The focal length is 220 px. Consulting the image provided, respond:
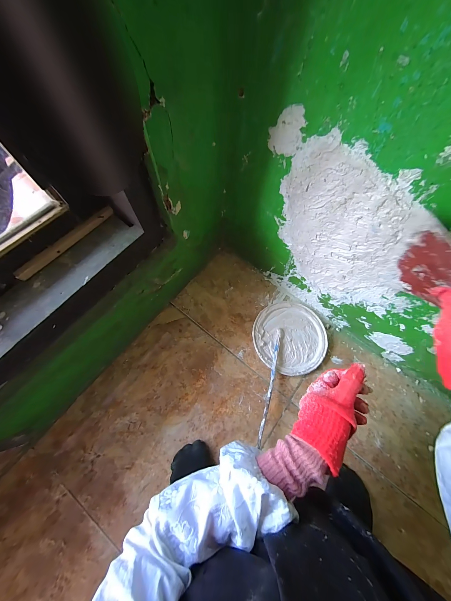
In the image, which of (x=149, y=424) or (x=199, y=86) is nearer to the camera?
(x=199, y=86)

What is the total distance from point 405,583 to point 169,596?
0.633ft

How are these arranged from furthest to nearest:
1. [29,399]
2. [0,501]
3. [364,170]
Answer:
[0,501], [29,399], [364,170]

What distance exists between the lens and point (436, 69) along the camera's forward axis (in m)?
0.197

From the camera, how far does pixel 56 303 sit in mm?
322

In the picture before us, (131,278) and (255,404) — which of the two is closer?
(131,278)

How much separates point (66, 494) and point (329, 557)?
1.605 feet

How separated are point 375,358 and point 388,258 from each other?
302 millimetres

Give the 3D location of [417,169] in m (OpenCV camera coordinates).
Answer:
(0.219, -0.150, 0.253)

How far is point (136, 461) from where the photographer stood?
0.450 metres

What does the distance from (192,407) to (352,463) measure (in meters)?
0.354

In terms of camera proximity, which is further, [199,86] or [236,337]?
[236,337]

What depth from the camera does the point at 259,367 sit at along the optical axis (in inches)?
20.58

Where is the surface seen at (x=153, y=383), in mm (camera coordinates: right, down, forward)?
(-163, 188, 501)

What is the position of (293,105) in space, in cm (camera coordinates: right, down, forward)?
(8.8, -25.2, 28.7)

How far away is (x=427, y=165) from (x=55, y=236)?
49.4 cm

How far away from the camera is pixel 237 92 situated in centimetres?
31.7

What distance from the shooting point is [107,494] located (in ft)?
1.405

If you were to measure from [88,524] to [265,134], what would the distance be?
29.24 inches

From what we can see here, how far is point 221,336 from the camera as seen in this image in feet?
1.797

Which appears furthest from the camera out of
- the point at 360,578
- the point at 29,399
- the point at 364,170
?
the point at 29,399

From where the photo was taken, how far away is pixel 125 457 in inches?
17.75

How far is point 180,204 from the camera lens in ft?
1.209
